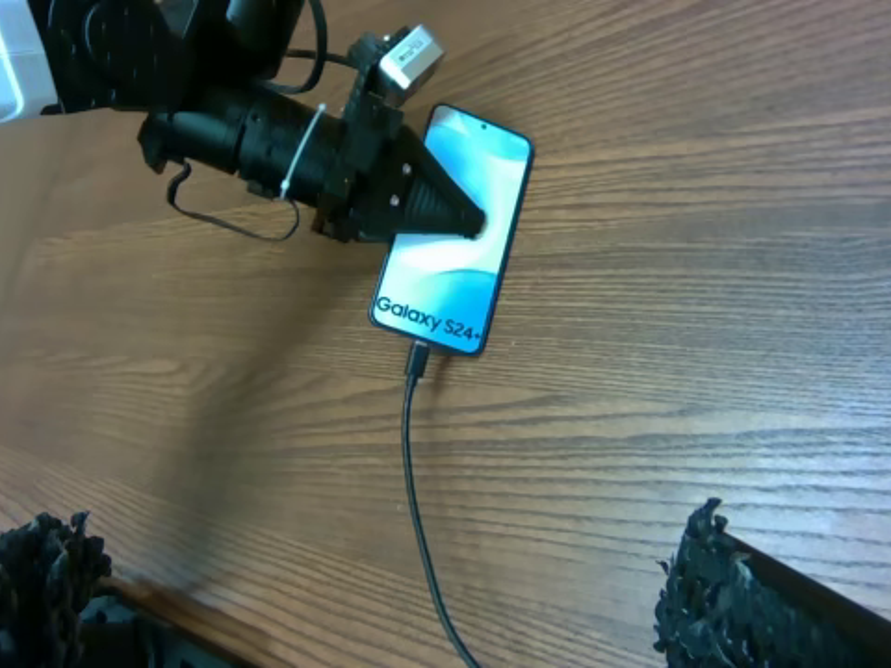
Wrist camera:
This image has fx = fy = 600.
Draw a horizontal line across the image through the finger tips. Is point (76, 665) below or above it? Below.
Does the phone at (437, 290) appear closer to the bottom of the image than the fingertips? No.
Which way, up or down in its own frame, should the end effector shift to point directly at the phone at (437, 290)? Down.
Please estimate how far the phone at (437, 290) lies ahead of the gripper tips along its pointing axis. 29.0 cm.
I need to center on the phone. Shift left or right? Right.
